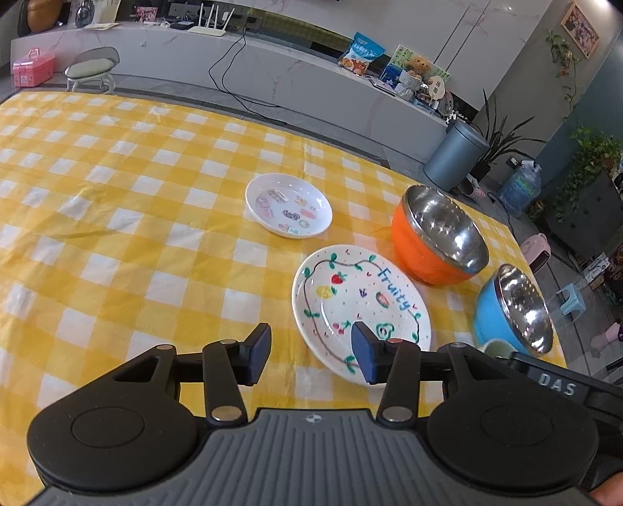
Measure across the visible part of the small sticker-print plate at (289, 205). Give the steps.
True size: about 9.4 cm
Opposite edges: (246, 189), (330, 223)
Size in pixels = sqrt((330 - 246)^2 + (223 - 189)^2) = 91 px
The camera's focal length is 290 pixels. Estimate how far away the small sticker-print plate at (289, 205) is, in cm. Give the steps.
Distance = focal length * true size / size in pixels = 290 * 9.4 / 91 = 30.0 cm
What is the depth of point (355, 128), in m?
1.474
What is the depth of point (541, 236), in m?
1.283
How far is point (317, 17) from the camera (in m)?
1.167
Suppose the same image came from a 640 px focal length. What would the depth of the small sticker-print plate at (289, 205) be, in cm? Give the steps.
Distance = focal length * true size / size in pixels = 640 * 9.4 / 91 = 66.1 cm
